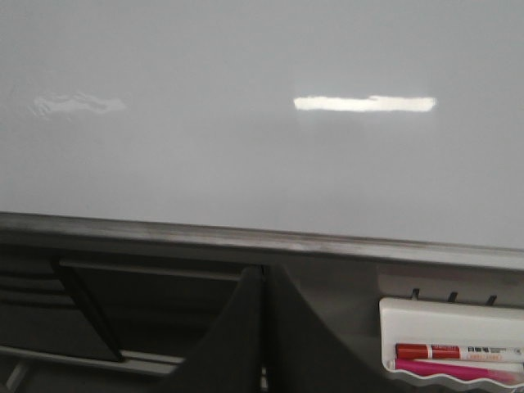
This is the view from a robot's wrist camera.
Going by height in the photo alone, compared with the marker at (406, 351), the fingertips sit higher.
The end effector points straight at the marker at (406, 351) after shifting 155 millimetres to the right and 246 millimetres down.
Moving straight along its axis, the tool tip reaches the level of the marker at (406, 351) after 244 millimetres.
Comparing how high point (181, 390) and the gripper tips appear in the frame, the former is lower.
